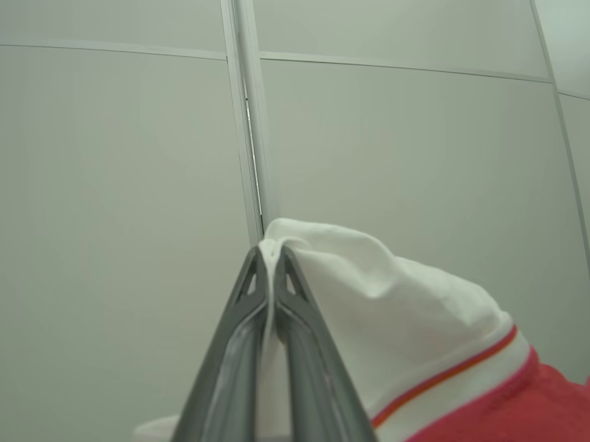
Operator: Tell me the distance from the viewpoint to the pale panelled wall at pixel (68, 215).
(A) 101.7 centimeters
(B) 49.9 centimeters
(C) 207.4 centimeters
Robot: (B) 49.9 centimeters
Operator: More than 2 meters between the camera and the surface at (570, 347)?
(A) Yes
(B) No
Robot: (B) No
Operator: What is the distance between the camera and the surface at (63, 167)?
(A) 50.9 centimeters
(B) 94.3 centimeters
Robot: (A) 50.9 centimeters
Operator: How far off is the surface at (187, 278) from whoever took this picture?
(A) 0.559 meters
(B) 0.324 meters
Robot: (A) 0.559 meters
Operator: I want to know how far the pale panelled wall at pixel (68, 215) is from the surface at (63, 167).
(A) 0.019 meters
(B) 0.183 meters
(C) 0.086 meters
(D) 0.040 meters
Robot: (C) 0.086 meters
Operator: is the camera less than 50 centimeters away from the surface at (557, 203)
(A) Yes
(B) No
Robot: (B) No
